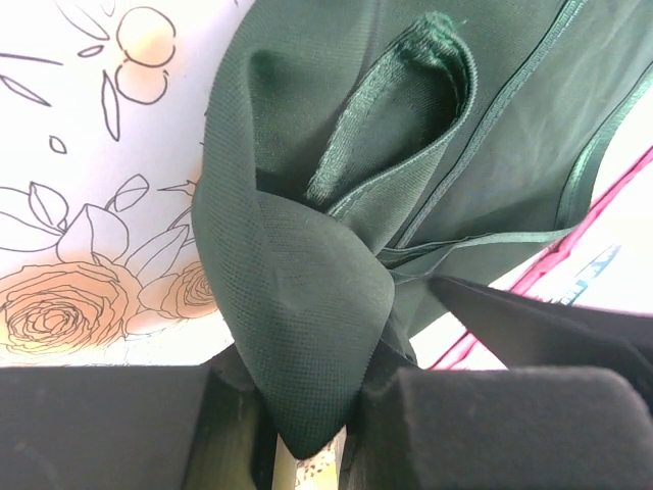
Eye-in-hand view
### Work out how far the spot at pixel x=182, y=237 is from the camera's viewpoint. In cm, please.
roughly 10.7 centimeters

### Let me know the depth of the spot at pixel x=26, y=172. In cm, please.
roughly 7.4 centimeters

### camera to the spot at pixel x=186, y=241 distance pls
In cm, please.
roughly 10.8 centimeters

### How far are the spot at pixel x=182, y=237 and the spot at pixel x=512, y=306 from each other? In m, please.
roughly 0.133 meters

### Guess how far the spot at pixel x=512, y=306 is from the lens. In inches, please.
roughly 6.5 inches

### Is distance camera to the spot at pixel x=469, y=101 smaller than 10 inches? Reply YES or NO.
YES

